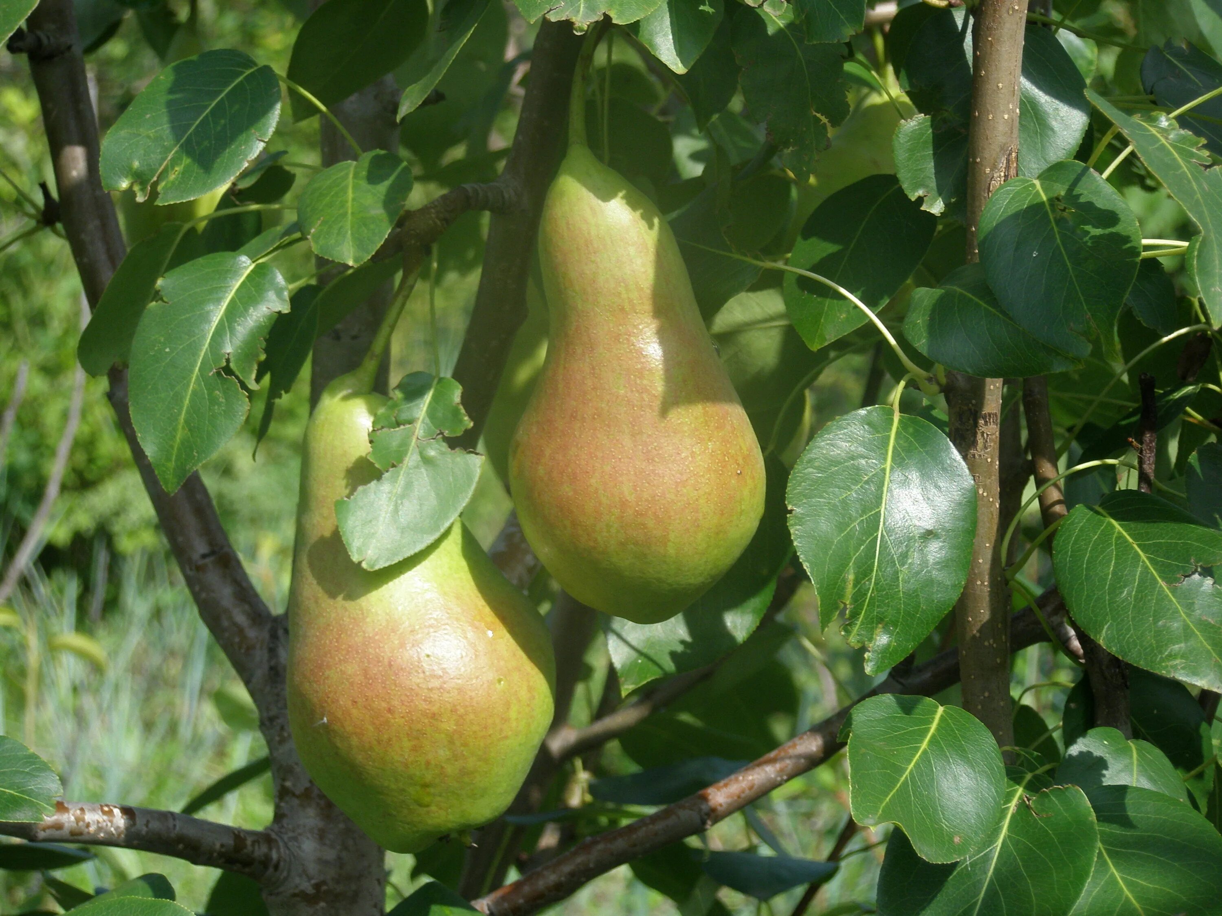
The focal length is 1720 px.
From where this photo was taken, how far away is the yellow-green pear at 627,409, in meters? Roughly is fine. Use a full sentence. Seen from the camera, the yellow-green pear at 627,409 lies at a depth of 0.47 meters.
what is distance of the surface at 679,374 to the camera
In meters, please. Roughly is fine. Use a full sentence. From where the picture was taken, the surface at 679,374 is about 0.48 meters away.
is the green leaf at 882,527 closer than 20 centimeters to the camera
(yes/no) No
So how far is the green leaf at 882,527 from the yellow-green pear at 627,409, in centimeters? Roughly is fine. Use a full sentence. The distance separating the green leaf at 882,527 and the yellow-green pear at 627,409 is roughly 8 centimeters.
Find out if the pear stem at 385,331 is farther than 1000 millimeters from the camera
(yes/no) No
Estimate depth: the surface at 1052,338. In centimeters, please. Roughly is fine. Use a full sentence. The surface at 1052,338 appears at a camera distance of 43 centimeters.
